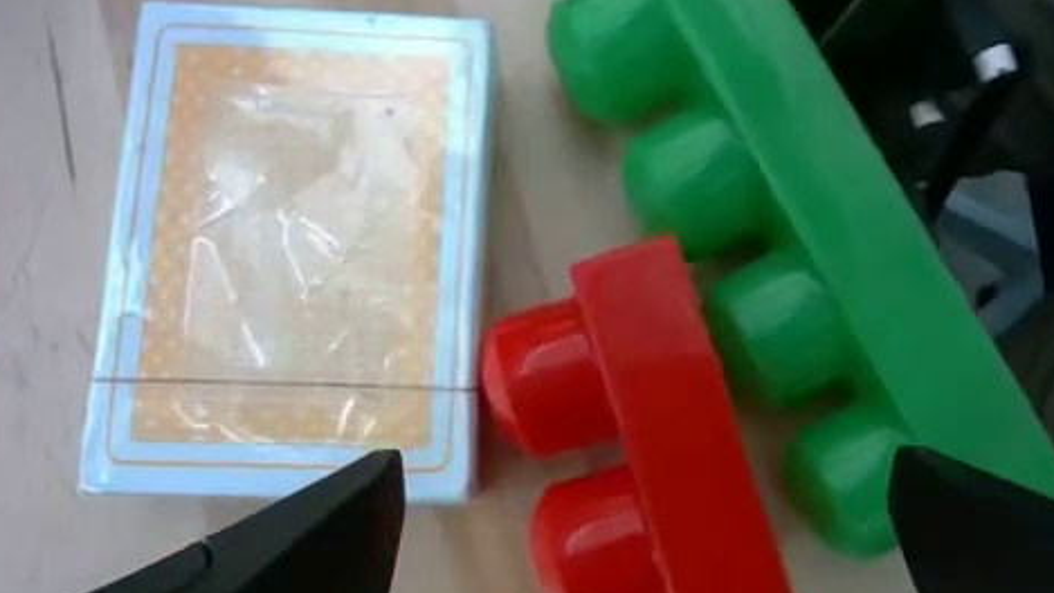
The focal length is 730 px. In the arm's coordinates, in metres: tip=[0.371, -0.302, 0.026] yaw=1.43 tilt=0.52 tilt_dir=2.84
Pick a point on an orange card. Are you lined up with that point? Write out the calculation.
Orange card: at (288, 243)
Spot straight below the gripper: (646, 477)
Error right in the image: about -0.061 m
Error up in the image: about 0.041 m
Image right, in the arm's axes = (cos(yaw), sin(yaw)) = (cos(1.43), sin(1.43)) = (0.140, 0.990)
Image up, in the arm's axes = (-sin(yaw), cos(yaw)) = (-0.990, 0.140)
Move = error right * image right + error up * image up = -0.061 * (0.140, 0.990) + 0.041 * (-0.990, 0.140) = (-0.049, -0.055) m
New position = tip + move = (0.371, -0.302) + (-0.049, -0.055) = (0.322, -0.357) m
Distance to move = sqrt((-0.049)^2 + (-0.055)^2) = 0.074 m
Lined up (within 0.02 m)? 0.074 >= 0.02, so no
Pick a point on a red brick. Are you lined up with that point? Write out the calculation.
Red brick: at (634, 445)
Spot straight below the gripper: (646, 477)
Error right in the image: about -0.002 m
Error up in the image: about 0.005 m
Image right, in the arm's axes = (cos(yaw), sin(yaw)) = (cos(1.43), sin(1.43)) = (0.140, 0.990)
Image up, in the arm's axes = (-sin(yaw), cos(yaw)) = (-0.990, 0.140)
Move = error right * image right + error up * image up = -0.002 * (0.140, 0.990) + 0.005 * (-0.990, 0.140) = (-0.005, -0.001) m
New position = tip + move = (0.371, -0.302) + (-0.005, -0.001) = (0.366, -0.303) m
Distance to move = sqrt((-0.005)^2 + (-0.001)^2) = 0.005 m
Lined up (within 0.02 m)? 0.005 < 0.02, so yes
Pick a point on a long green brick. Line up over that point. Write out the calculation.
Long green brick: at (816, 223)
Spot straight below the gripper: (646, 477)
Error right in the image: about 0.030 m
Error up in the image: about 0.043 m
Image right, in the arm's axes = (cos(yaw), sin(yaw)) = (cos(1.43), sin(1.43)) = (0.140, 0.990)
Image up, in the arm's axes = (-sin(yaw), cos(yaw)) = (-0.990, 0.140)
Move = error right * image right + error up * image up = 0.030 * (0.140, 0.990) + 0.043 * (-0.990, 0.140) = (-0.038, 0.036) m
New position = tip + move = (0.371, -0.302) + (-0.038, 0.036) = (0.333, -0.266) m
Distance to move = sqrt((-0.038)^2 + 0.036^2) = 0.052 m
Lined up before the move (within 0.02 m)? 0.052 >= 0.02, so no
